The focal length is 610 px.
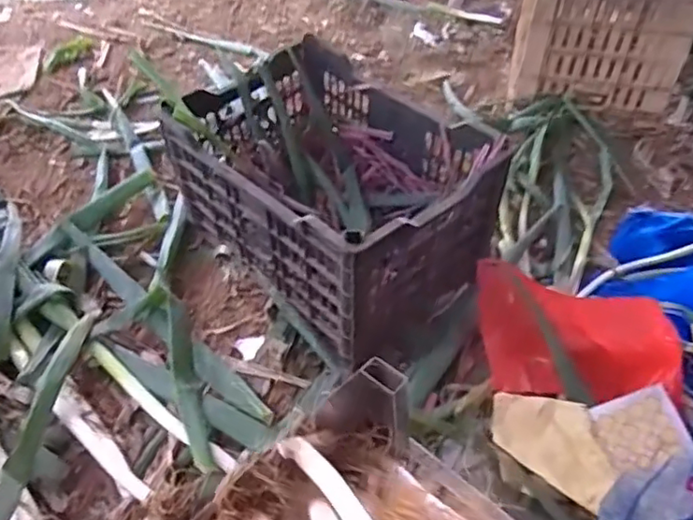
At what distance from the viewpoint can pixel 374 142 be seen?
108.4cm

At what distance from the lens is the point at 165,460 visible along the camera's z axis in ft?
2.704

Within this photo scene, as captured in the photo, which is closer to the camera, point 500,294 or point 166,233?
point 500,294

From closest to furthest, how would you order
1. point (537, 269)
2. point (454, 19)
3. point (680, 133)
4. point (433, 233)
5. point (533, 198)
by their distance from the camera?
point (433, 233)
point (537, 269)
point (533, 198)
point (680, 133)
point (454, 19)

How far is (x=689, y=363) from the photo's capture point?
2.720ft

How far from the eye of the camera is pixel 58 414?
2.782 feet

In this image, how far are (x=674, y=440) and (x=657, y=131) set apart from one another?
0.760m

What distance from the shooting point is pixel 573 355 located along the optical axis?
0.892 meters

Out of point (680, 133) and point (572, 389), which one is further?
point (680, 133)

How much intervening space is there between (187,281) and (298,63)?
42.4cm

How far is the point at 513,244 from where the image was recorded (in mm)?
1082

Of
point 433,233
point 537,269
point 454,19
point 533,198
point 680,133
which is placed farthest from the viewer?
point 454,19

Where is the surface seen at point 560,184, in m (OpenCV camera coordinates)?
(0.419, -0.147, 1.198)

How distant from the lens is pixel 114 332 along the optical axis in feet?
3.135

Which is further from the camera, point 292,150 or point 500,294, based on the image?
point 292,150

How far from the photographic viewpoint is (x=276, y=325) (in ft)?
3.055

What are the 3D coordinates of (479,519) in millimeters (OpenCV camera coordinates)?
(134, 262, 618)

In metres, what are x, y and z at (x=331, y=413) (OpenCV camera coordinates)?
(-0.014, 0.146, 0.581)

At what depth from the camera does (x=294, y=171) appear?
3.578ft

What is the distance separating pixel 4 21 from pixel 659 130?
5.586ft

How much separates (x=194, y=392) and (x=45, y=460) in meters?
0.208

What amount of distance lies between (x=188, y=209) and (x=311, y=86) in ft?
1.038

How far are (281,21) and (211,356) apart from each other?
1117 millimetres
